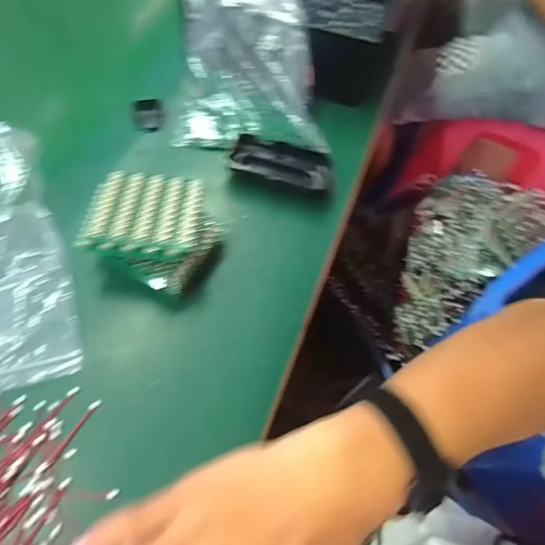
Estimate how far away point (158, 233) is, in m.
0.34
